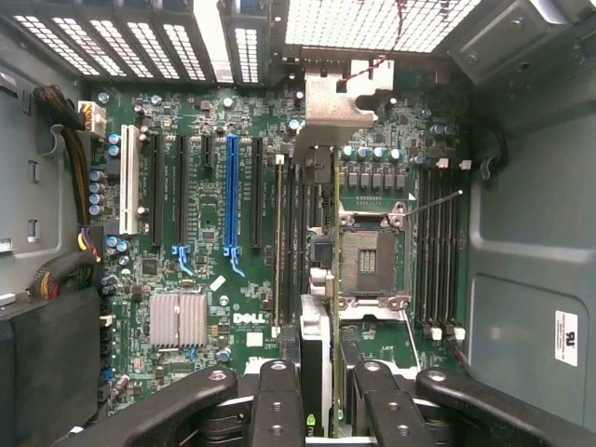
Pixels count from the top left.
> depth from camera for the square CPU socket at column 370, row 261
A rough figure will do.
0.31 m
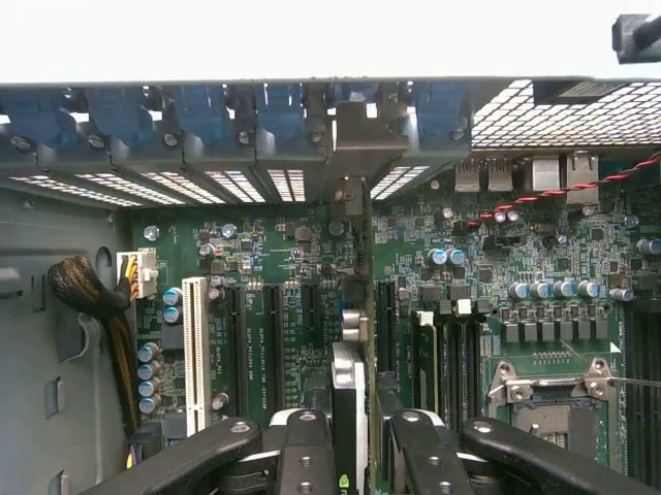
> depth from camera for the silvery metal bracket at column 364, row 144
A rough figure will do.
0.12 m
